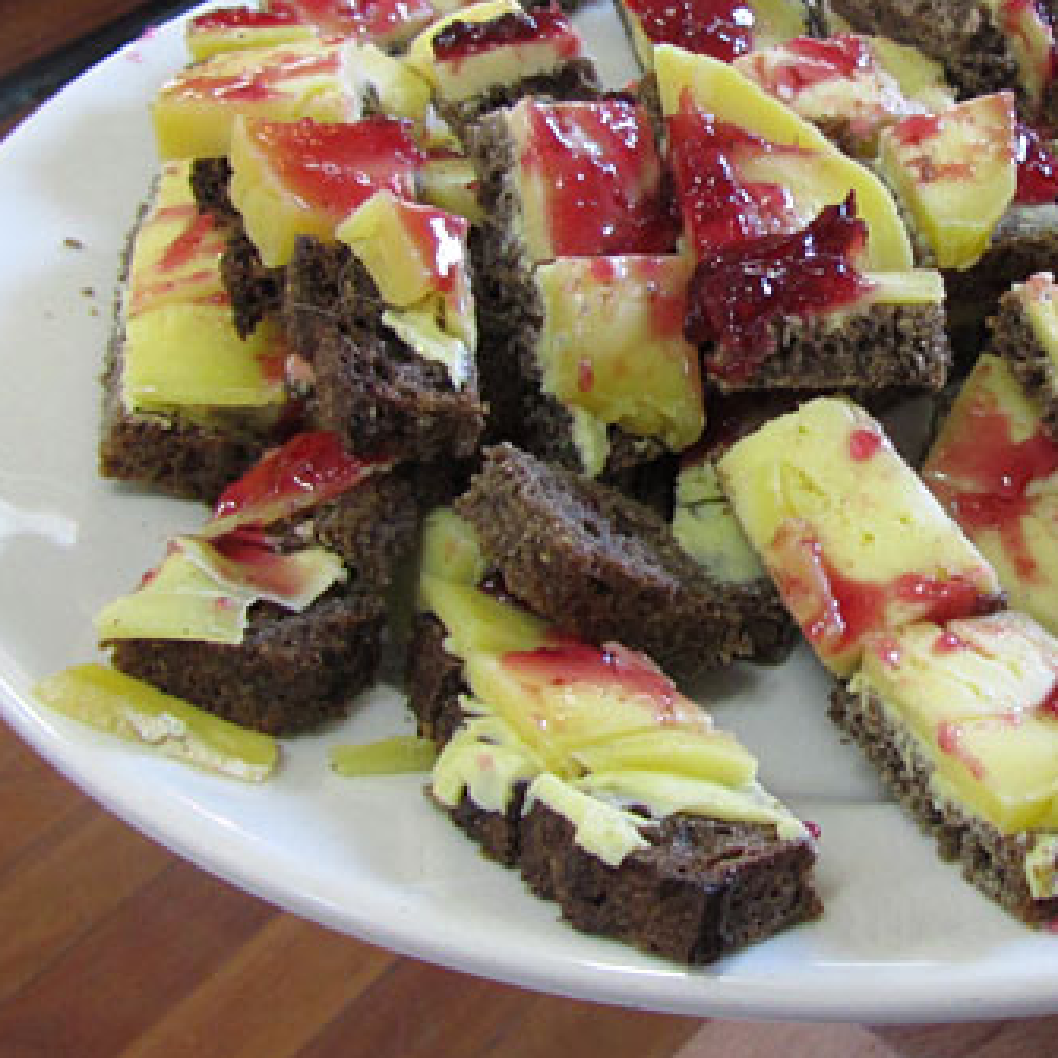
Input: distance from camera to the dark rye bread slice near column 652, row 882 (cm)?
Output: 34.5 cm
